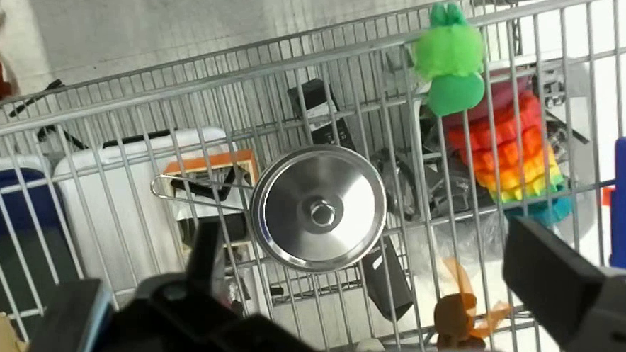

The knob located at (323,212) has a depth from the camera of 38.5 centimeters.
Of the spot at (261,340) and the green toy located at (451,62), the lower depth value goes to the spot at (261,340).
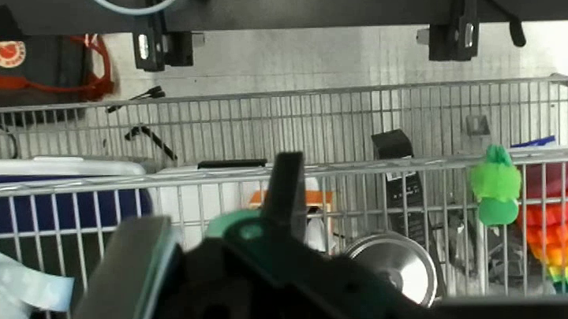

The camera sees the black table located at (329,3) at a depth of 50.2 centimeters.
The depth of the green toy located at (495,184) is 52.3 centimeters.
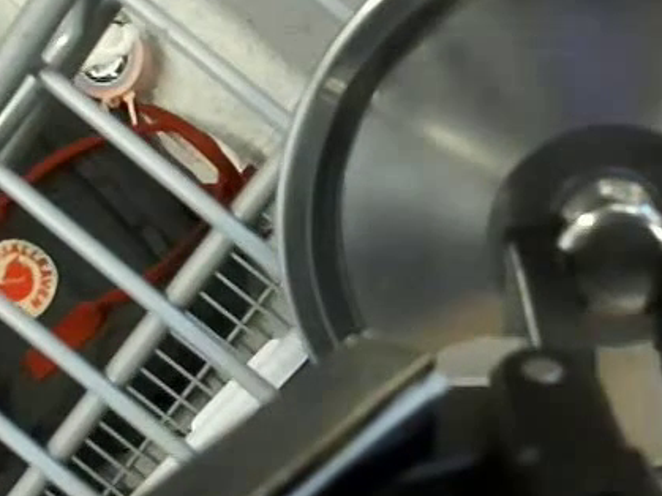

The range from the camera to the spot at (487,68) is 18.1 centimeters.
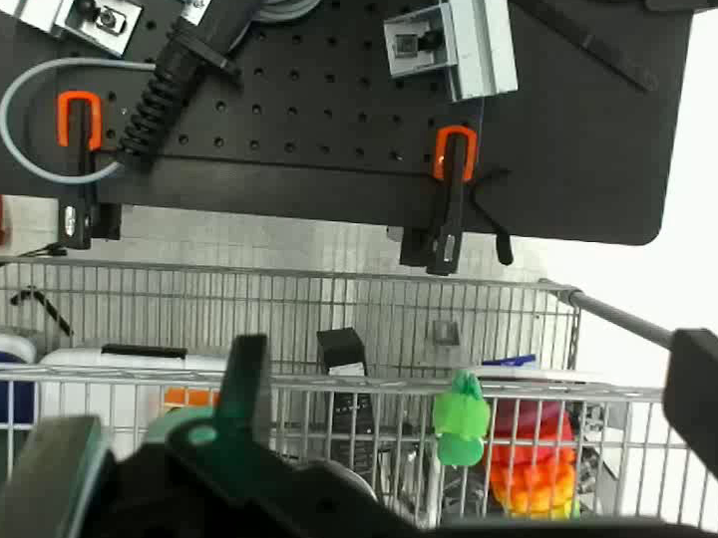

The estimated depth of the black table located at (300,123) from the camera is 54.2 centimeters.
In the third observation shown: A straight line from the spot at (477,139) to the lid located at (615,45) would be 2.6 centimeters long.
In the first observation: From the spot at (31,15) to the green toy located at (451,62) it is 92.2 centimeters.
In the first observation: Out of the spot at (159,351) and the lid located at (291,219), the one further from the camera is the lid located at (291,219).
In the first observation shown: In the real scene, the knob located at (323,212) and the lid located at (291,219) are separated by 2.4 centimeters, point to point.
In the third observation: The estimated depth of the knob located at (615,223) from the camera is 16.8 centimeters.
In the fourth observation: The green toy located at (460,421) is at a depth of 58.9 centimeters.
